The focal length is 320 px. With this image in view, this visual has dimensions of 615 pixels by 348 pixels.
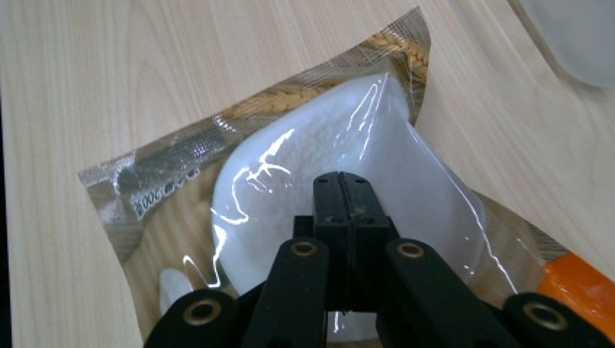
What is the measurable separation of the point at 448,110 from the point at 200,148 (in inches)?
4.34

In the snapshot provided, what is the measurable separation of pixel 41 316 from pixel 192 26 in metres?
0.140

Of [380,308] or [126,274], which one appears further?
[126,274]

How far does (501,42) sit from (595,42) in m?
0.046

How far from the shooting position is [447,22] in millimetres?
158

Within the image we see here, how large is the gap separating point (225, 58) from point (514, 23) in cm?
14.5

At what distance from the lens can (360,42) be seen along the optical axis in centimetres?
15.4

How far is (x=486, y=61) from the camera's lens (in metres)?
0.151

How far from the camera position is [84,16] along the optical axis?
159mm

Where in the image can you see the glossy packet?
[290,152]

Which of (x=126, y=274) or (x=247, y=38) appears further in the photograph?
(x=247, y=38)

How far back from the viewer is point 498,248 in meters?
0.104

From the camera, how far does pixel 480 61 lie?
15.1 centimetres

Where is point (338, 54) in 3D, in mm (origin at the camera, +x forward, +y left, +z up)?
(152, -16, 58)

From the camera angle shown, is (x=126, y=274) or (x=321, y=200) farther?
(x=126, y=274)

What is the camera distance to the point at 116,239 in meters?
0.126

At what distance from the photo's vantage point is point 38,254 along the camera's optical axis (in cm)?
12.4

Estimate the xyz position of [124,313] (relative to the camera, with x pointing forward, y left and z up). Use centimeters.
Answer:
(11.8, 6.9, -5.2)
